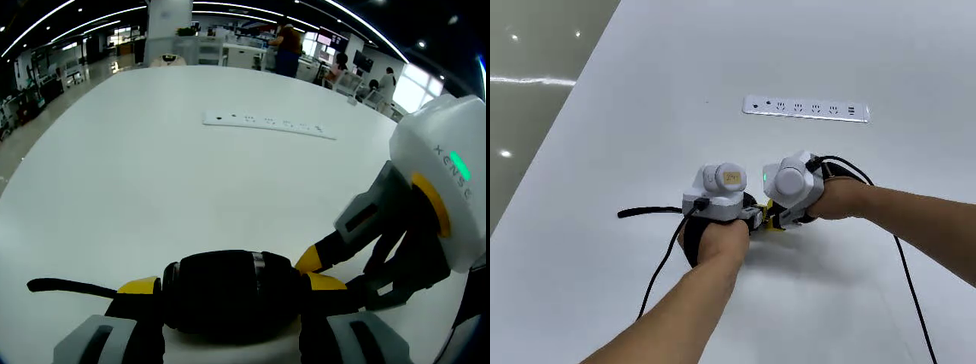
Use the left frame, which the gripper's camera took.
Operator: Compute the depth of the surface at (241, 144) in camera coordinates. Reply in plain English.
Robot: The surface at (241, 144) is at a depth of 28.1 cm.
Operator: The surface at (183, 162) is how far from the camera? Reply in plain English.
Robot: From the lens, the surface at (183, 162) is about 22.9 cm away.
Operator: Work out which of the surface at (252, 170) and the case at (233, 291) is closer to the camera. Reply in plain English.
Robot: Comparing the surface at (252, 170) and the case at (233, 291), the smaller distance from the camera belongs to the case at (233, 291).
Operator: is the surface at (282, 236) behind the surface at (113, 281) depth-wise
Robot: yes
